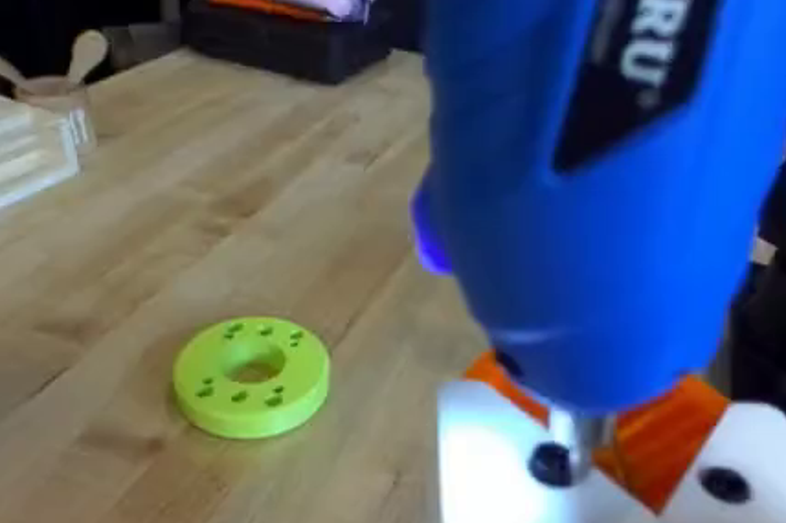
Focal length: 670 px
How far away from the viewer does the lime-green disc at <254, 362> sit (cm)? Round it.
41
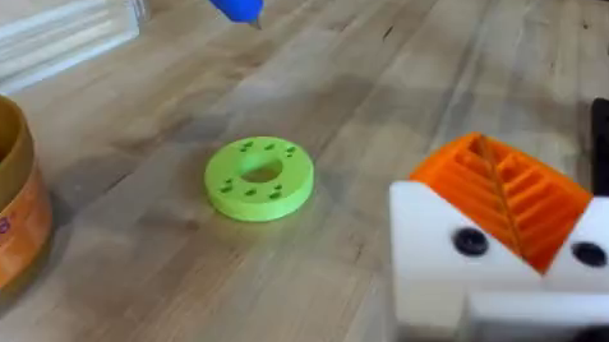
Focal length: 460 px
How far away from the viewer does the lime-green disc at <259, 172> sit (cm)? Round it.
40
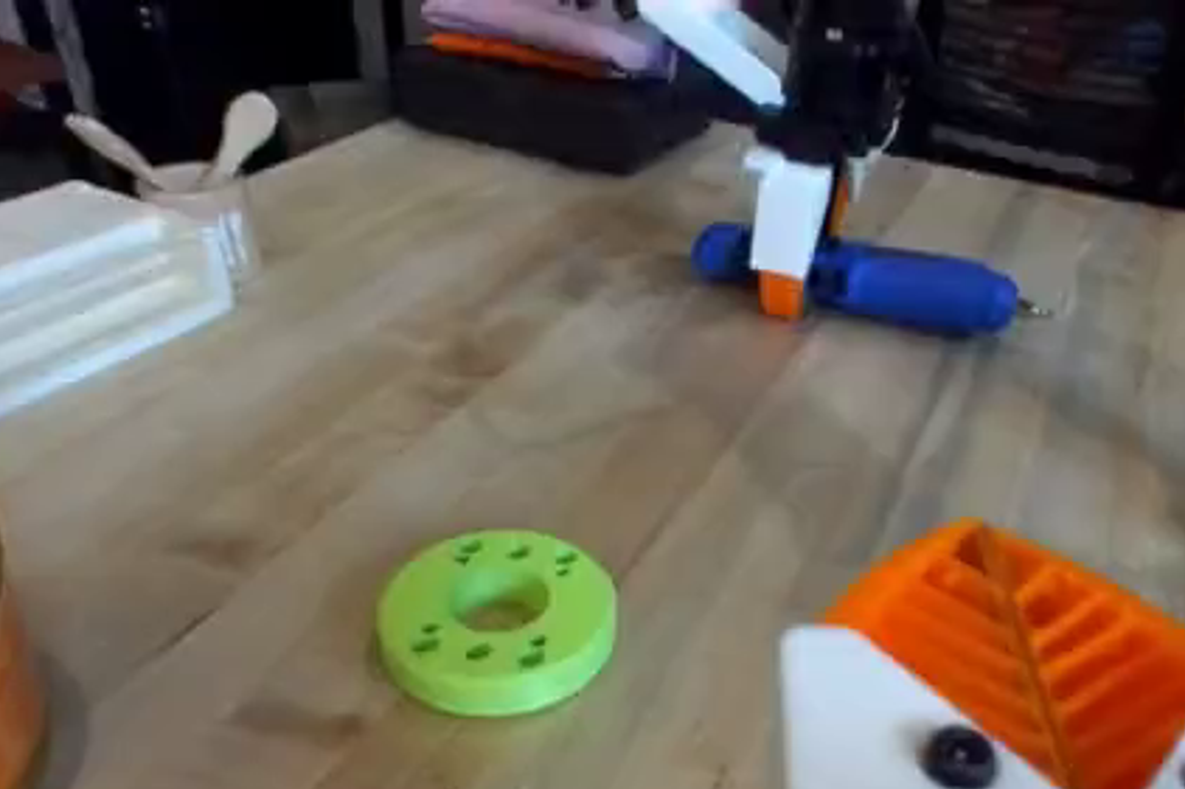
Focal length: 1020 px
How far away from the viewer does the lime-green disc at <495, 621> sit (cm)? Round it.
40
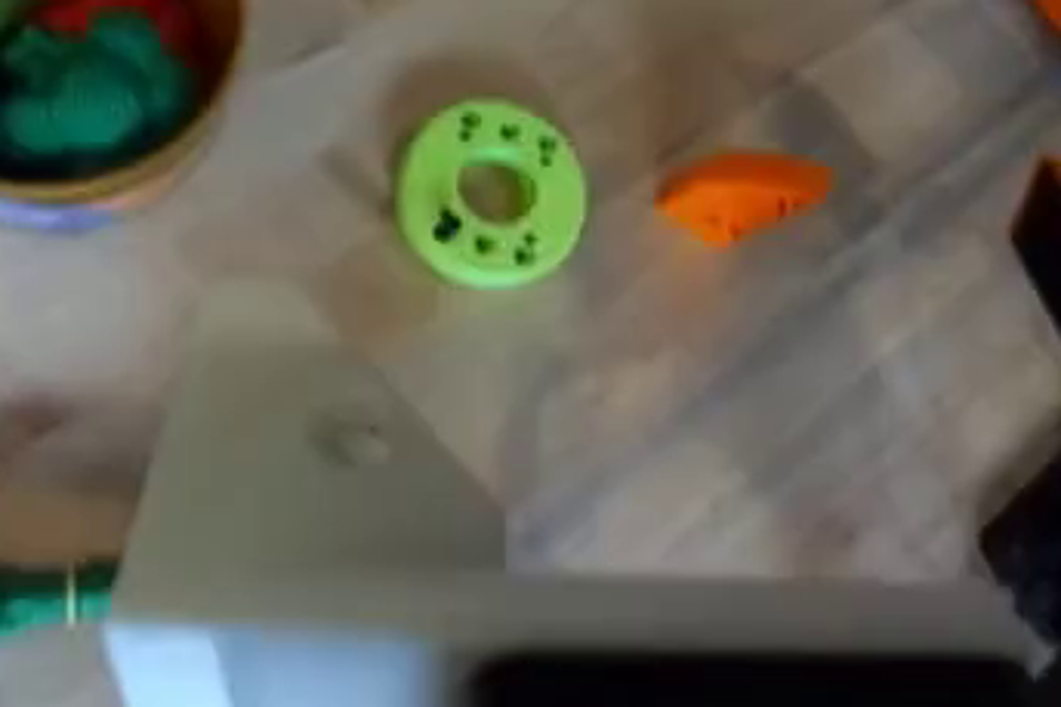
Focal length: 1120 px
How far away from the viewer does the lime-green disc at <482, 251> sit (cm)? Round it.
51
